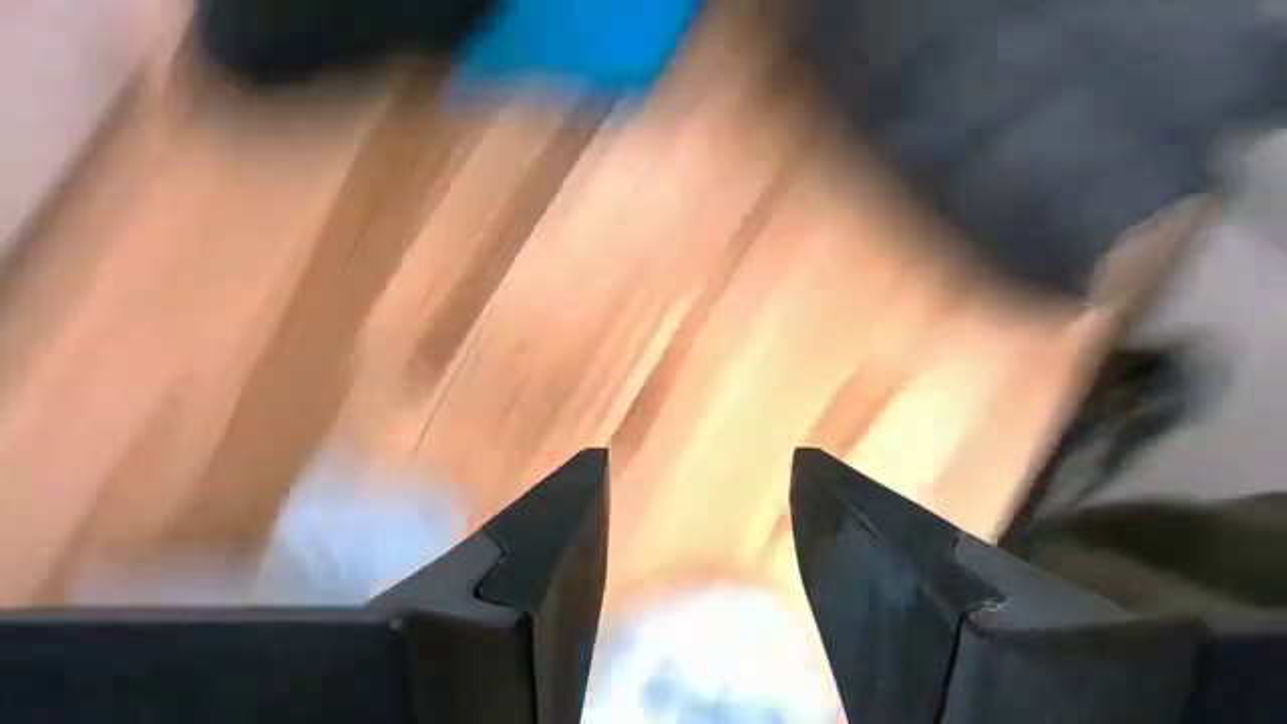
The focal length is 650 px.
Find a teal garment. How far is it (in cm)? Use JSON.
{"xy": [596, 47], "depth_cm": 31.8}
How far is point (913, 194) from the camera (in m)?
0.346
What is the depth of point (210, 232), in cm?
29.1
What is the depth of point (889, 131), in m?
0.319
